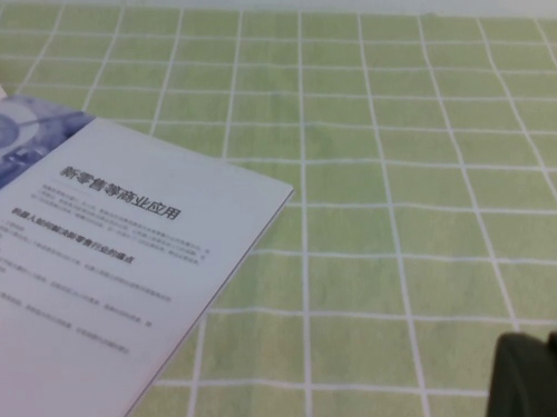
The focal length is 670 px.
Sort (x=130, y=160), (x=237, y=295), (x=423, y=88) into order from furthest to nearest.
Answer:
(x=423, y=88) > (x=130, y=160) > (x=237, y=295)

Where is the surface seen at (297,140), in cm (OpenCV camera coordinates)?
(1.2, -4.3, 42.6)

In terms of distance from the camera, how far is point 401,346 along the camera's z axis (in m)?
0.303

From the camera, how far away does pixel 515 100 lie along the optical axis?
47.3cm

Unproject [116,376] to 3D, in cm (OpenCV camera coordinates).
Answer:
(-6.8, 7.0, 28.3)

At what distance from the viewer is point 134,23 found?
0.543 metres

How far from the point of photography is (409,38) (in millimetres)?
541

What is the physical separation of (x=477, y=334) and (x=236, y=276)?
4.54 inches

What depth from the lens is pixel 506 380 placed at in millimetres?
109

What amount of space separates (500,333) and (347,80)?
236mm

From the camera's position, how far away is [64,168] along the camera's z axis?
38.8 centimetres

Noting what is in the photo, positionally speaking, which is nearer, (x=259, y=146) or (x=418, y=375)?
(x=418, y=375)

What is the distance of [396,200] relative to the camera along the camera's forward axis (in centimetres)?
38.2

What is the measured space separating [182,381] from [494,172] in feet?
0.754

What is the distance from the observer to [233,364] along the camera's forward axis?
0.291 meters

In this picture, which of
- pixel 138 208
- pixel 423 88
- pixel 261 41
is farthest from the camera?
pixel 261 41

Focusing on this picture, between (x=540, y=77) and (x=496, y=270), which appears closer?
(x=496, y=270)

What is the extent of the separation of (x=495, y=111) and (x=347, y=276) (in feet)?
0.644

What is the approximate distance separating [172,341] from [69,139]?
17.2 cm

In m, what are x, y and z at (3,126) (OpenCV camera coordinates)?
(-0.170, -0.051, 0.420)

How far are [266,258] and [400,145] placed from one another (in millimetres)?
135

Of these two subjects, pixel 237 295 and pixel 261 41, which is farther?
pixel 261 41

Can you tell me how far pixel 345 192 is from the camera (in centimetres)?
38.6
